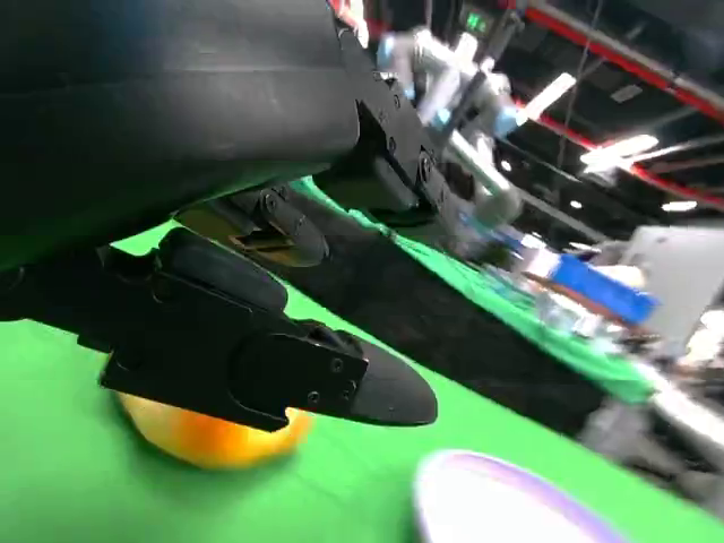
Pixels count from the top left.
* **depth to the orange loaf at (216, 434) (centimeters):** 20
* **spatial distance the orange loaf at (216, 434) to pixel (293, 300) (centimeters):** 35
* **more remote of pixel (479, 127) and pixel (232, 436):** pixel (479, 127)
